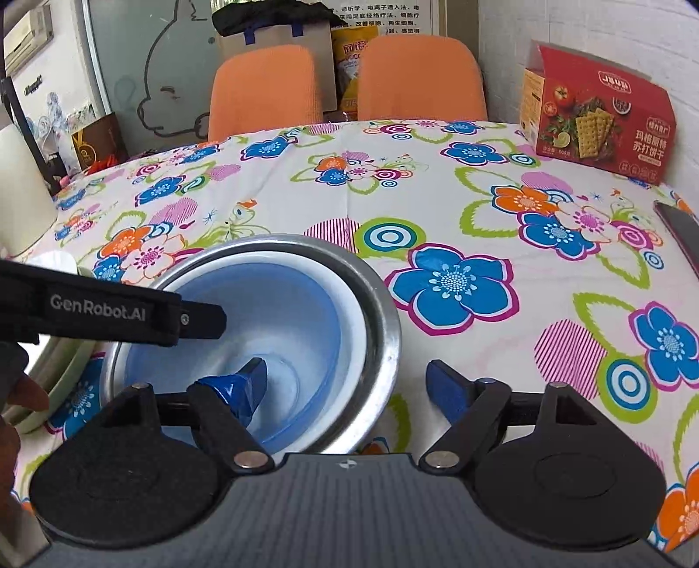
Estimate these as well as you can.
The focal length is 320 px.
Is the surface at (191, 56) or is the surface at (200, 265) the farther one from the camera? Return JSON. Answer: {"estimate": "surface at (191, 56)"}
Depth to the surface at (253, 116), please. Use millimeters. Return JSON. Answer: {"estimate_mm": 840}
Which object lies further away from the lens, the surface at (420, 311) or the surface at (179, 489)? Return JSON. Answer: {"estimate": "surface at (420, 311)"}
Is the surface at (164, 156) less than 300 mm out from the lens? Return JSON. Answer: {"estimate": false}
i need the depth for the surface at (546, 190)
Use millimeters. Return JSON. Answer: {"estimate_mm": 293}
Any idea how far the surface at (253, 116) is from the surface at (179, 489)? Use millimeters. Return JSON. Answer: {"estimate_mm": 991}
